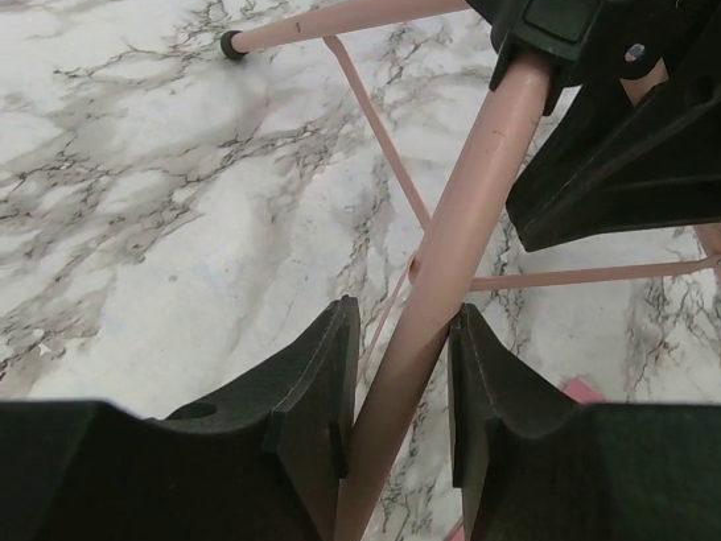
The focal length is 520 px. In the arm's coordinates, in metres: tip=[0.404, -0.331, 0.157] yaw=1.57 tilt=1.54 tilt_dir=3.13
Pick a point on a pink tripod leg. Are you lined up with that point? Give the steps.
Pink tripod leg: pixel (462, 244)
Where the gripper would land if it went straight down: (403, 316)
Offset right in the picture ≈ 0.008 m
Offset up in the picture ≈ 0.003 m
Picture right, in the arm's axes = (cos(yaw), sin(yaw)) = (cos(1.57), sin(1.57)) = (0.001, 1.000)
Picture up, in the arm's axes = (-sin(yaw), cos(yaw)) = (-1.000, 0.001)
Move = offset right × picture right + offset up × picture up = 0.008 × (0.001, 1.000) + 0.003 × (-1.000, 0.001) = (-0.003, 0.008) m
New position = tip + move = (0.404, -0.331) + (-0.003, 0.008) = (0.401, -0.323) m
Length of the move = √((-0.003)² + 0.008²) = 0.009 m
Lined up (within 0.02 m)? 0.009 < 0.02, so yes
